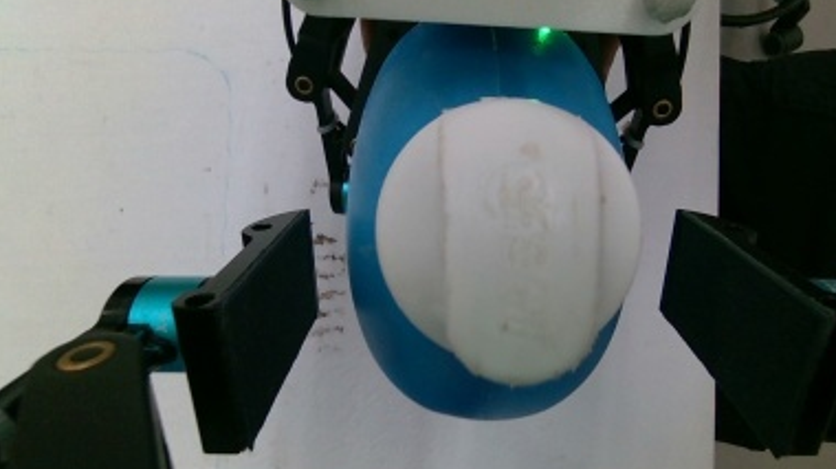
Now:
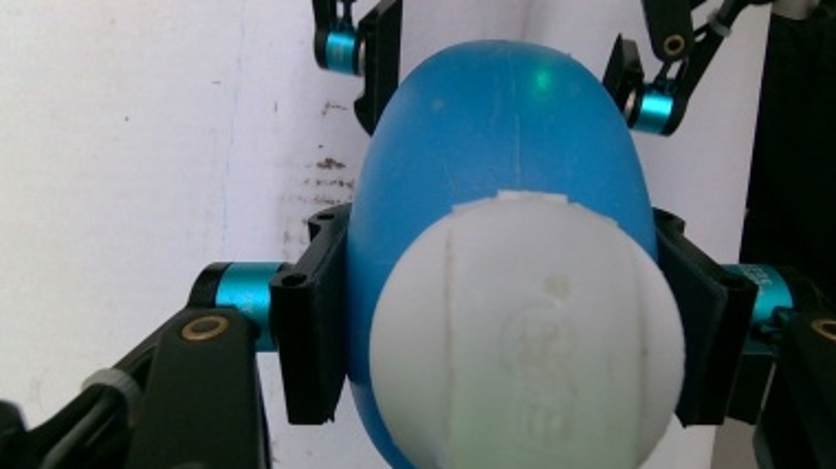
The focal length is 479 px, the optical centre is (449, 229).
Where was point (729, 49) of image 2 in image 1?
[686, 106]
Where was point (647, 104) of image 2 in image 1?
hidden
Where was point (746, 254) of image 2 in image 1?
hidden
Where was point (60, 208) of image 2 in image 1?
[59, 301]
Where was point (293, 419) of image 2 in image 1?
on the gripper
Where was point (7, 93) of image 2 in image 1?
[4, 194]
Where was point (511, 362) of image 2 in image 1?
moved
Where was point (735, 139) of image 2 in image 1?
[701, 188]
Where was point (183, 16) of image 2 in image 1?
[173, 109]
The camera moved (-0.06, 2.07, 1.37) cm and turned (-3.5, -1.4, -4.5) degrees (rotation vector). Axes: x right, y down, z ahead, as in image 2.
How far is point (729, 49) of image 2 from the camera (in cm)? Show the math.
In image 1: (686, 106)
Lens distortion: small
Without the rotation = (686, 106) rotated by (3.5, 1.4, 4.5) degrees = (715, 93)
Disparity in y = 93 - 49 = 44 px
Pixels from centre = 93 - 229 = -136 px
Depth = (focal length * move down - pixels from centre * move ahead) / disparity = (479 * 2.07 - (-136) * 1.37) / 44 = (991.53 - (-186.32)) / 44 = 1177.85 / 44 = 26.8 cm
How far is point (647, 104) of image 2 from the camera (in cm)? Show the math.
In image 1: hidden, so can't triangulate
Depth ~ 14.6 cm
